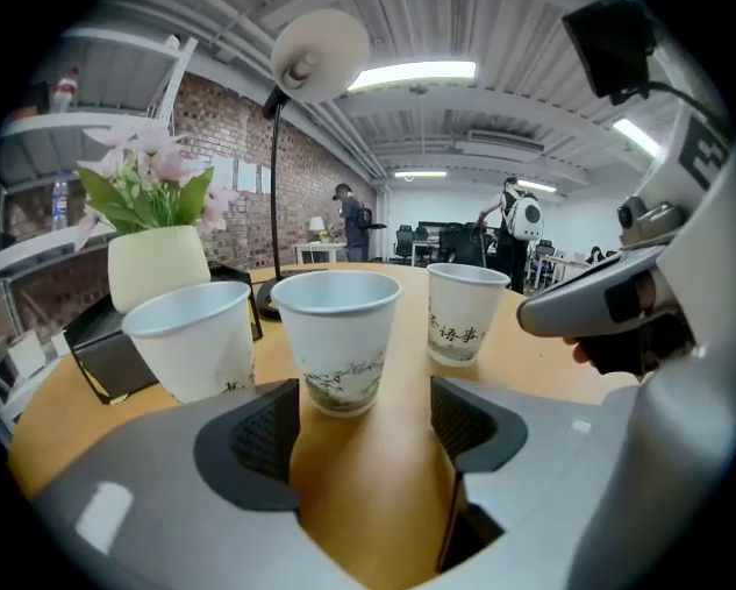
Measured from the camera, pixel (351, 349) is 8.2 centimeters away.
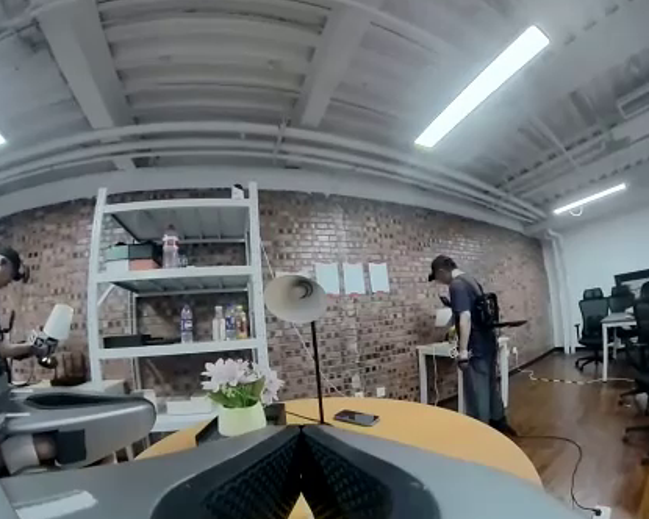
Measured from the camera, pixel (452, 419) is 57.1 centimeters away.
